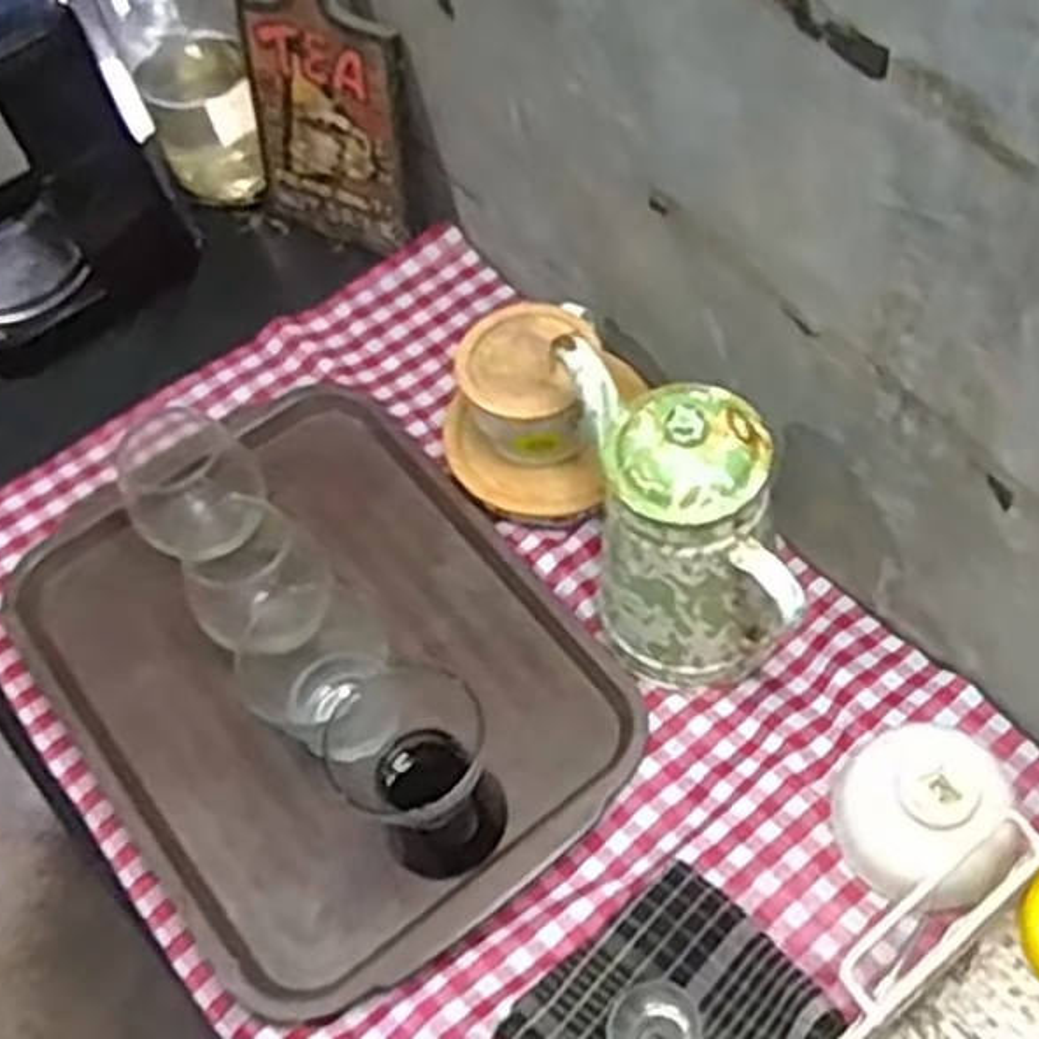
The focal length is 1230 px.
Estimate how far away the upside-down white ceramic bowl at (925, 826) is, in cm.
72.0
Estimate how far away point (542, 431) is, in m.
0.83
